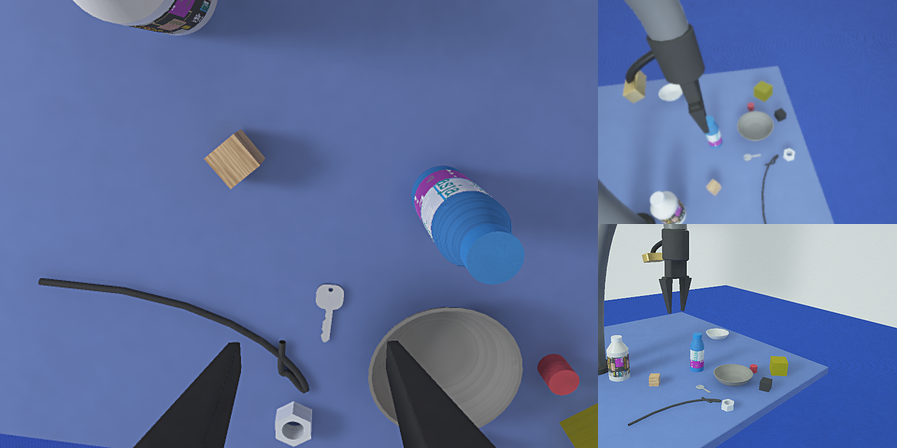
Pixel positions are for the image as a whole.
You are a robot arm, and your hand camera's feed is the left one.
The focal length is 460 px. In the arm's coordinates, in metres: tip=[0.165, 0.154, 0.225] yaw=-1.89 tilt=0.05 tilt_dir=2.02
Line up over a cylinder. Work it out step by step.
Cylinder: at (558, 374)
Spot straight below the gripper: (324, 189)
Gap right in the image ≈ 0.198 m
Gap up in the image ≈ -0.152 m
Image right, in the arm's axes = (cos(yaw), sin(yaw)) = (cos(-1.89), sin(-1.89)) = (-0.314, -0.949)
Image up, in the arm's axes = (-sin(yaw), cos(yaw)) = (0.949, -0.314)
Move = gap right × image right + gap up × image up = 0.198 × (-0.314, -0.949) + (-0.152) × (0.949, -0.314) = (-0.206, -0.140) m
Goal = tip + move = (0.165, 0.154) + (-0.206, -0.140) = (-0.041, 0.014) m
Distance to move = √((-0.206)² + (-0.140)²) = 0.249 m
Lined up before moving (within 0.02 m)? 0.249 ≥ 0.02, so no
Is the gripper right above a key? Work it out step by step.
Key: at (329, 304)
Spot straight below the gripper: (324, 189)
Gap right in the image ≈ 0.004 m
Gap up in the image ≈ -0.100 m
Image right, in the arm's axes = (cos(yaw), sin(yaw)) = (cos(-1.89), sin(-1.89)) = (-0.314, -0.949)
Image up, in the arm's axes = (-sin(yaw), cos(yaw)) = (0.949, -0.314)
Move = gap right × image right + gap up × image up = 0.004 × (-0.314, -0.949) + (-0.100) × (0.949, -0.314) = (-0.096, 0.028) m
Goal = tip + move = (0.165, 0.154) + (-0.096, 0.028) = (0.069, 0.182) m
Distance to move = √((-0.096)² + 0.028²) = 0.100 m
Lined up (within 0.02 m)? 0.100 ≥ 0.02, so no
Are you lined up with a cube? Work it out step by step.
Cube: at (234, 159)
Spot straight below the gripper: (324, 189)
Gap right in the image ≈ -0.063 m
Gap up in the image ≈ 0.029 m
Image right, in the arm's axes = (cos(yaw), sin(yaw)) = (cos(-1.89), sin(-1.89)) = (-0.314, -0.949)
Image up, in the arm's axes = (-sin(yaw), cos(yaw)) = (0.949, -0.314)
Move = gap right × image right + gap up × image up = -0.063 × (-0.314, -0.949) + 0.029 × (0.949, -0.314) = (0.047, 0.051) m
Goal = tip + move = (0.165, 0.154) + (0.047, 0.051) = (0.212, 0.205) m
Distance to move = √(0.047² + 0.051²) = 0.069 m
Lined up (within 0.02 m)? 0.069 ≥ 0.02, so no
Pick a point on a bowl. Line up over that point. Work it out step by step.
Bowl: at (455, 360)
Spot straight below the gripper: (324, 189)
Gap right in the image ≈ 0.117 m
Gap up in the image ≈ -0.153 m
Image right, in the arm's axes = (cos(yaw), sin(yaw)) = (cos(-1.89), sin(-1.89)) = (-0.314, -0.949)
Image up, in the arm's axes = (-sin(yaw), cos(yaw)) = (0.949, -0.314)
Move = gap right × image right + gap up × image up = 0.117 × (-0.314, -0.949) + (-0.153) × (0.949, -0.314) = (-0.182, -0.063) m
Goal = tip + move = (0.165, 0.154) + (-0.182, -0.063) = (-0.017, 0.091) m
Distance to move = √((-0.182)² + (-0.063)²) = 0.193 m
Lined up before moving (within 0.02 m)? 0.193 ≥ 0.02, so no
